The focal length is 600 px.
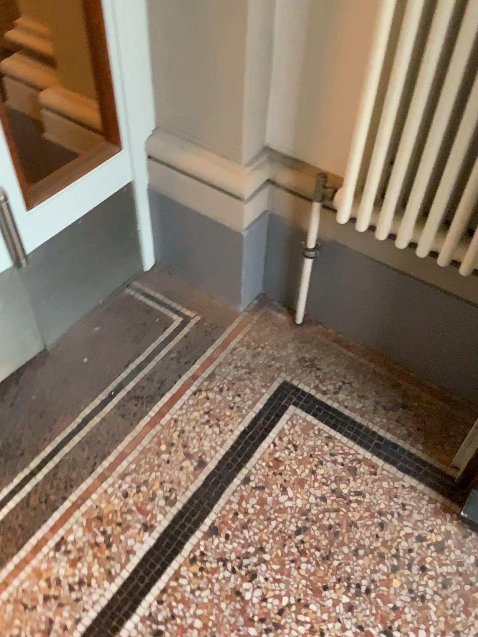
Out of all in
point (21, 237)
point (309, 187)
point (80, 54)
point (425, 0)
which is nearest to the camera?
point (425, 0)

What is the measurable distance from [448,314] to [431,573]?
0.56 m

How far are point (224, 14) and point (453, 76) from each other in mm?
476

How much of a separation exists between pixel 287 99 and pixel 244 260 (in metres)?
0.41

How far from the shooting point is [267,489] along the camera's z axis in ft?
4.39

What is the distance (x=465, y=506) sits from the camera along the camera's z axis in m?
1.28

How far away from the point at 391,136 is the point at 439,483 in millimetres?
763

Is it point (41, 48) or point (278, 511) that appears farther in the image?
point (41, 48)

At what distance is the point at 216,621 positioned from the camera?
1159 millimetres

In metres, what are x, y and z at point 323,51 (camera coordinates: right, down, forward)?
(0.17, -0.54, 1.21)

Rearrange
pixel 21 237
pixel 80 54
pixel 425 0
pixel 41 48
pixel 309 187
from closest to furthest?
pixel 425 0
pixel 21 237
pixel 309 187
pixel 80 54
pixel 41 48

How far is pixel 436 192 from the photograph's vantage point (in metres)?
1.14

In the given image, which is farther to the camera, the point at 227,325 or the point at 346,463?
the point at 227,325

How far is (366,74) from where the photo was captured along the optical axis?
1.08m

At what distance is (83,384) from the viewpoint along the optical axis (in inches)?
59.2

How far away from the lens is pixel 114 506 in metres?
1.30

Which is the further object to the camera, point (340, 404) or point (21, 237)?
point (340, 404)

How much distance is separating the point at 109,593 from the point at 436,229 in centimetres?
96

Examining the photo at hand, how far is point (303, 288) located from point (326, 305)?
0.25 feet

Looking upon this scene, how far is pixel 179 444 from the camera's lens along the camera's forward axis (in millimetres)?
1405

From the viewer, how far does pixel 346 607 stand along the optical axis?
119cm

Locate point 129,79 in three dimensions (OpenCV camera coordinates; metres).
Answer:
(-0.25, -0.54, 1.34)

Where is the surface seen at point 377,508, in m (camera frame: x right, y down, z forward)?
(0.30, 0.42, 1.32)
